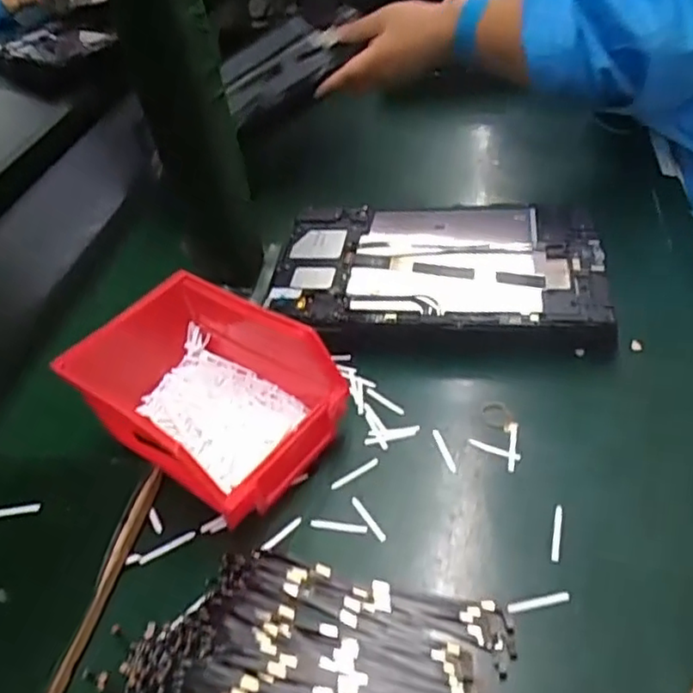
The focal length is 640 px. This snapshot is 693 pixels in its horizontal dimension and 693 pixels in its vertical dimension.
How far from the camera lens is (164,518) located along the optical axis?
37.2cm

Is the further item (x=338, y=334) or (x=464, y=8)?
(x=464, y=8)

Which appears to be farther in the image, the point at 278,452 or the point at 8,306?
the point at 8,306

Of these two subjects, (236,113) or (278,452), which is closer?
(278,452)

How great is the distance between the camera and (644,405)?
39.6 cm

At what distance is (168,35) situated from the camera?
39.9 cm

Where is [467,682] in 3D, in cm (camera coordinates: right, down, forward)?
(5.4, 15.1, 28.8)

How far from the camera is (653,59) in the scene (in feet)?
1.65

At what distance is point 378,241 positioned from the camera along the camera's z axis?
51.5 centimetres

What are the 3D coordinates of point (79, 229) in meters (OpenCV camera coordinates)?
(-0.611, -0.267, 1.464)

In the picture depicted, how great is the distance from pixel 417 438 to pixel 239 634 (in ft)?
0.50

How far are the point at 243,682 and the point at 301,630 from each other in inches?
1.38

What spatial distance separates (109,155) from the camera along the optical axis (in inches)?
52.07

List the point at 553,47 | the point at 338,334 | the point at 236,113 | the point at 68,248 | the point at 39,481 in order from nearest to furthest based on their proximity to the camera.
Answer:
1. the point at 39,481
2. the point at 338,334
3. the point at 553,47
4. the point at 236,113
5. the point at 68,248

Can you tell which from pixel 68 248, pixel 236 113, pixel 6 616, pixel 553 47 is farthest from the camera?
pixel 68 248

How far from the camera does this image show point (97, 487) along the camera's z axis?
38.2 cm

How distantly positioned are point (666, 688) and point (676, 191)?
0.45m

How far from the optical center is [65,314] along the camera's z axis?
1542mm

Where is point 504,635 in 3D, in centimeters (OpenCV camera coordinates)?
(7.5, 13.7, 30.3)

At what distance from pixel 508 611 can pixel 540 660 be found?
0.03m

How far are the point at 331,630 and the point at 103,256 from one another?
1.34 metres

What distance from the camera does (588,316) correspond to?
0.41 metres

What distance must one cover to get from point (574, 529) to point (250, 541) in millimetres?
176
